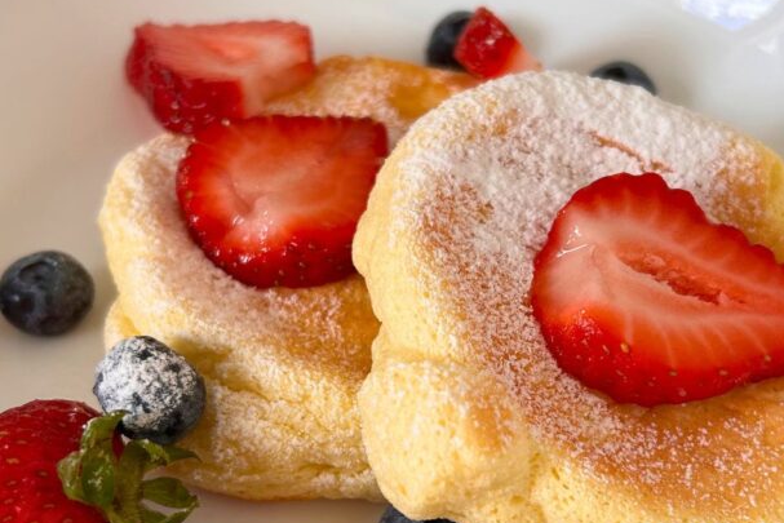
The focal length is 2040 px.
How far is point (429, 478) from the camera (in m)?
0.277
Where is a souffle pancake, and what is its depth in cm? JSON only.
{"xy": [556, 424], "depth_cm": 28.8}
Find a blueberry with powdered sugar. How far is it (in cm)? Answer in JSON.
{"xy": [150, 389], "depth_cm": 29.0}
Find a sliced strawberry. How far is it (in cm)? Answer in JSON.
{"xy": [670, 297], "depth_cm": 29.4}
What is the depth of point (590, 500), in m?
0.283
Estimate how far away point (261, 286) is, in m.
0.312
